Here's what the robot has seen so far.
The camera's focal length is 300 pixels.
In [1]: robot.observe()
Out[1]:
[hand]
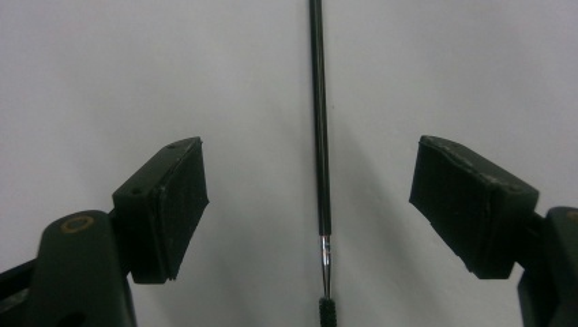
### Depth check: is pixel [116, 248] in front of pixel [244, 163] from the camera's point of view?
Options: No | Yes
Yes

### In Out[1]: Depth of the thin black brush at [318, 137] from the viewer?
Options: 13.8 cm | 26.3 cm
13.8 cm

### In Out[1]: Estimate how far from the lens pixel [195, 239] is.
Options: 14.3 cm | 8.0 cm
14.3 cm

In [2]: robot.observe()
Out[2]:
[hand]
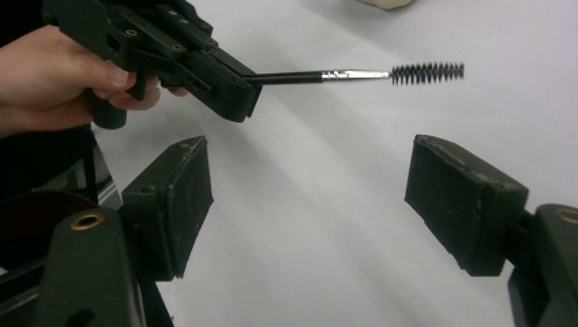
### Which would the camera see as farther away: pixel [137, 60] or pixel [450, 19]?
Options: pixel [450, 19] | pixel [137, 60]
pixel [450, 19]

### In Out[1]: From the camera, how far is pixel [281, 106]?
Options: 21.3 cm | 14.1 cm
14.1 cm

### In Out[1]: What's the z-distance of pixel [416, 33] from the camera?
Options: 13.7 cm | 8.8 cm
13.7 cm

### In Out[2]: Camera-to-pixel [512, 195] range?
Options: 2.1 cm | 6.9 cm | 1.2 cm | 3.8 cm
6.9 cm

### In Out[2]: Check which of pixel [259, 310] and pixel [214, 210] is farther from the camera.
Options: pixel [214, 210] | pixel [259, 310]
pixel [214, 210]

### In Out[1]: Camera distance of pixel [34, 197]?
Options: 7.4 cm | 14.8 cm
14.8 cm

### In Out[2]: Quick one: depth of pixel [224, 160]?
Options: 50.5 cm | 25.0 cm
25.0 cm

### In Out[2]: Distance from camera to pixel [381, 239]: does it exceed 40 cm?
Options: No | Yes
No

